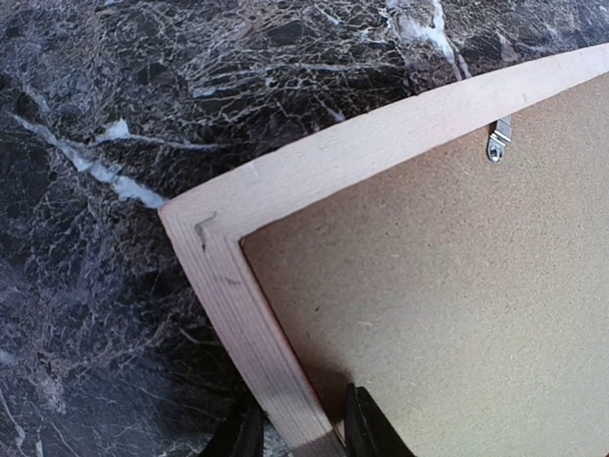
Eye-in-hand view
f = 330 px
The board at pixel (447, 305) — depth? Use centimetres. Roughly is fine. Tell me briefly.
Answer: Depth: 10 cm.
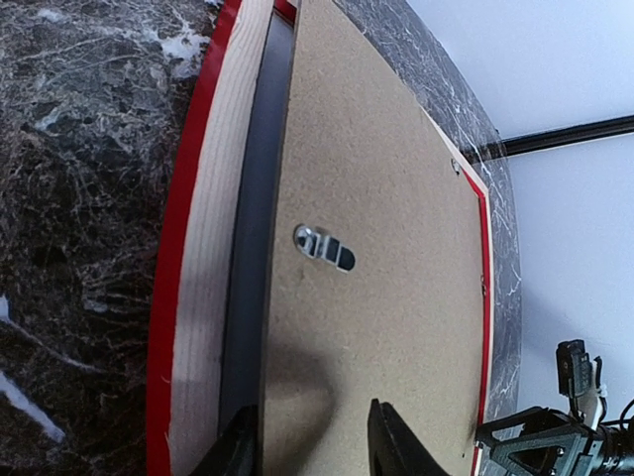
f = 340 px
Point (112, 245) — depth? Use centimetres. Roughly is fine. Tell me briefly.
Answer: Depth: 9 cm.
